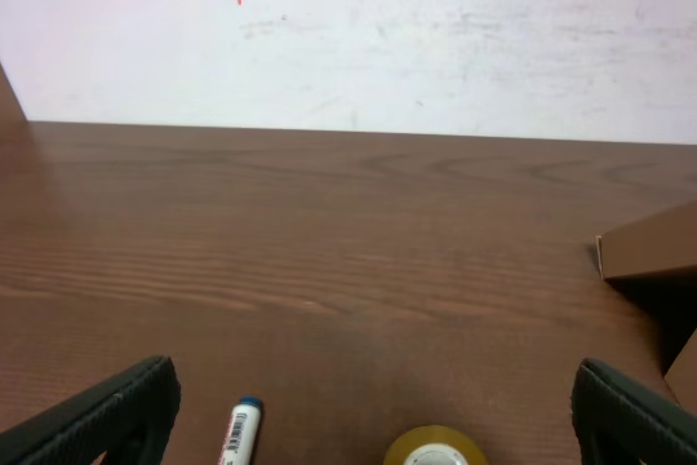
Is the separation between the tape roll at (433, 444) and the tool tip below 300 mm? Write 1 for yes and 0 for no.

1

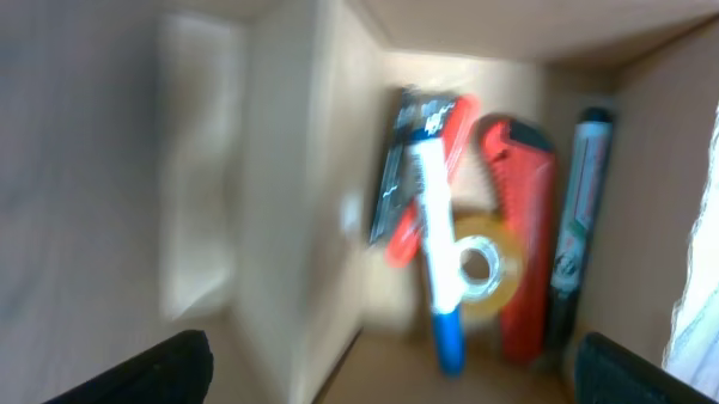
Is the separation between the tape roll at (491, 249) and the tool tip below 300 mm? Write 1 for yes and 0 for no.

1

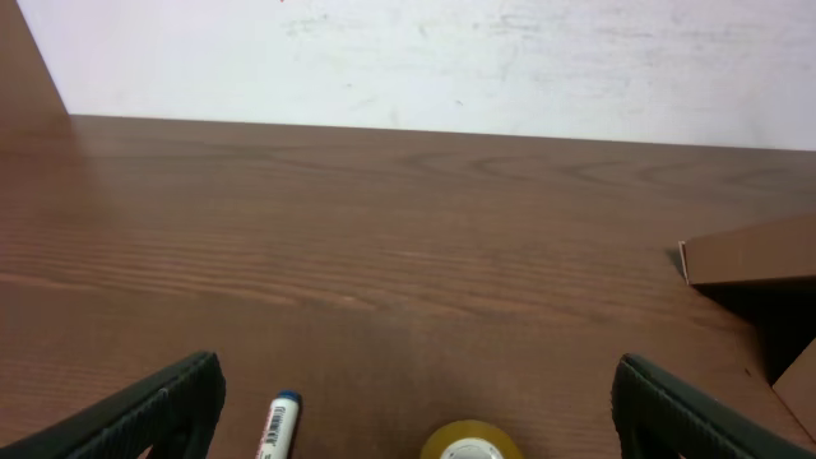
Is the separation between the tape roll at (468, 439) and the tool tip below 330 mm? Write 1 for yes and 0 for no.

1

